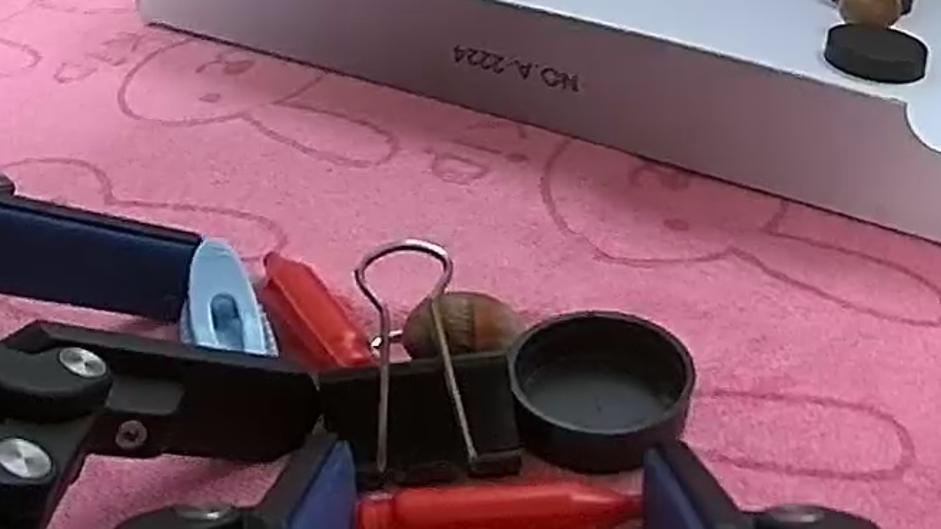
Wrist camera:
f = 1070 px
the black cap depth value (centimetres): 17.4
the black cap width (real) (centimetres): 3.0
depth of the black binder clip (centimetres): 16.1
